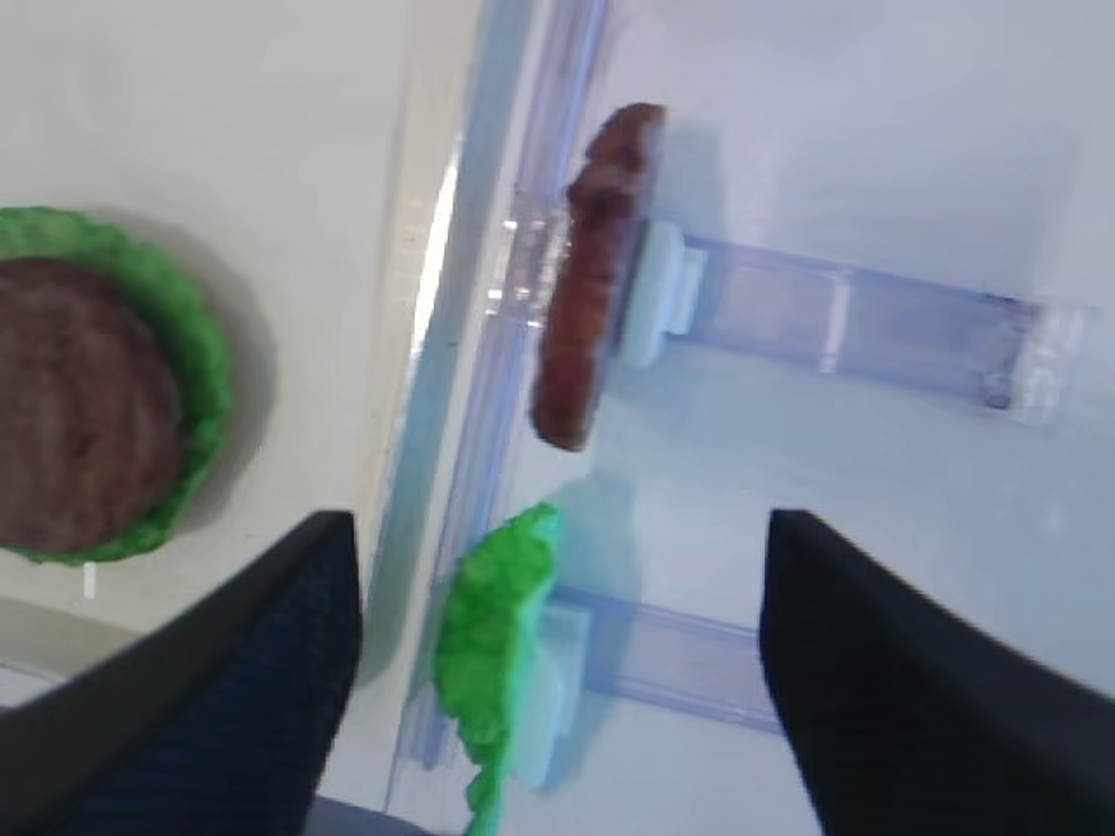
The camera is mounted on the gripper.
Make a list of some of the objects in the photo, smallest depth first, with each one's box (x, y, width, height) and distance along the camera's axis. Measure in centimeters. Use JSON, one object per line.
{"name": "brown burger patty", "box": [531, 103, 135, 348], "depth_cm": 18.1}
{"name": "brown burger patty", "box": [0, 258, 185, 296], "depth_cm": 25.2}
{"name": "white tray", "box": [409, 0, 706, 836], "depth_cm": 25.7}
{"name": "green lettuce leaf", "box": [0, 207, 233, 357], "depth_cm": 27.3}
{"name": "white tray", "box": [0, 0, 418, 669], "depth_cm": 28.3}
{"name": "green lettuce leaf", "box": [434, 505, 127, 331], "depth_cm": 28.5}

